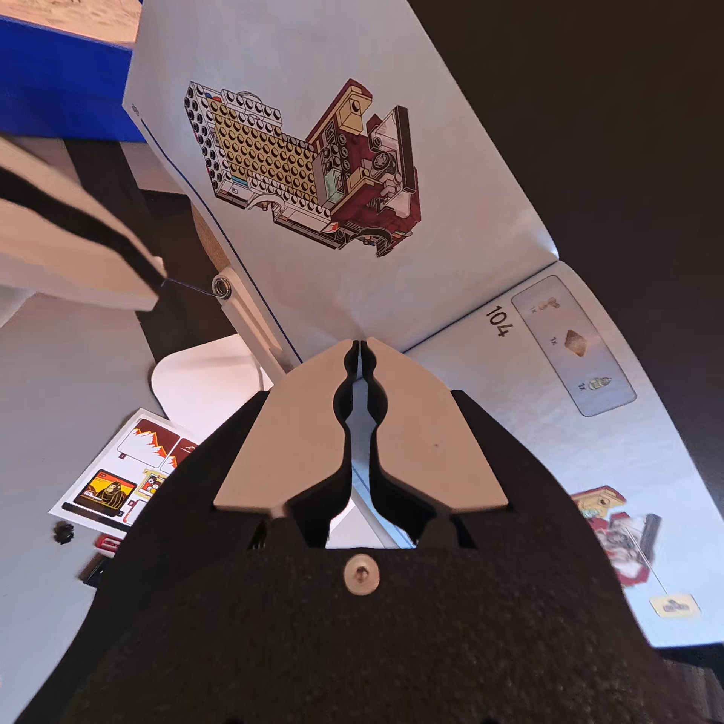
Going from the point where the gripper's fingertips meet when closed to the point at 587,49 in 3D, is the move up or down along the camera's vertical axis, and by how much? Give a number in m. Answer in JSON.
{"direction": "up", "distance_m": 0.093}

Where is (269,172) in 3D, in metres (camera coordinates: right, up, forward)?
(-0.042, 0.087, 0.139)

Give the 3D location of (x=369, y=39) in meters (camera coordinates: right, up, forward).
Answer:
(0.003, 0.115, 0.108)

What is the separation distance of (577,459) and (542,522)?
87 millimetres

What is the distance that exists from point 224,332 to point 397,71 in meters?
0.276

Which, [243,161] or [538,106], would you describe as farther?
[243,161]

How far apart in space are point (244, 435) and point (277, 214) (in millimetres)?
110

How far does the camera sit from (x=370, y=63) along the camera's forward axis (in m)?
0.111

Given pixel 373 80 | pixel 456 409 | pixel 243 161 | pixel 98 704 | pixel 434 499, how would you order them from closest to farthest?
1. pixel 98 704
2. pixel 434 499
3. pixel 456 409
4. pixel 373 80
5. pixel 243 161

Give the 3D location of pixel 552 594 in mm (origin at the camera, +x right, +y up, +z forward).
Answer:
(30, -37, 48)

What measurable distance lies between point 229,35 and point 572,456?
221 millimetres

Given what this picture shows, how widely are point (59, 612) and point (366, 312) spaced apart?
0.263m

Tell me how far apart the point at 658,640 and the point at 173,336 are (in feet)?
1.275

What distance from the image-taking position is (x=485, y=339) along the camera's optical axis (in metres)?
0.124

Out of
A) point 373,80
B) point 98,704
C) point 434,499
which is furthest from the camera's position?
point 373,80

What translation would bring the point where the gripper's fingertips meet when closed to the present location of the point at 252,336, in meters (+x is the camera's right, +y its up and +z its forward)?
(-0.058, 0.005, 0.017)

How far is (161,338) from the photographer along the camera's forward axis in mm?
282

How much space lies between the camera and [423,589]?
0.048 meters

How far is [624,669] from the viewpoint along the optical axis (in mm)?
41

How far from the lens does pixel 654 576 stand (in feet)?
0.451

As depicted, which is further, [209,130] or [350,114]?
[209,130]

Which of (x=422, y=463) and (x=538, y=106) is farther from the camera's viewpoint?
(x=538, y=106)

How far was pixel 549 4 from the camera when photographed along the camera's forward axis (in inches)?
3.90

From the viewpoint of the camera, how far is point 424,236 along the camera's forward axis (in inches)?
4.87

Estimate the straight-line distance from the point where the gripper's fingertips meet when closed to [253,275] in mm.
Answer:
69

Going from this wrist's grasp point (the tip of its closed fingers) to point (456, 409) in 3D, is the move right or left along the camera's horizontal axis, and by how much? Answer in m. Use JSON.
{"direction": "right", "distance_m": 0.028}

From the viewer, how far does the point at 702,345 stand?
109 millimetres
